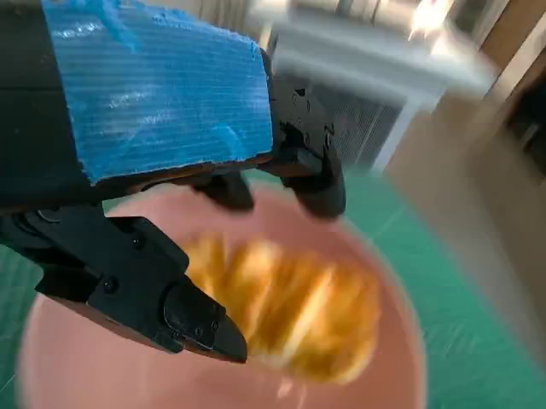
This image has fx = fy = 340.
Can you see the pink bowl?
Yes.
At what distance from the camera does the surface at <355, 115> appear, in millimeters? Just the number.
1229
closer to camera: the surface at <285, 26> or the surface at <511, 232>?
surface at <285, 26>
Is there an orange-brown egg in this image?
No.
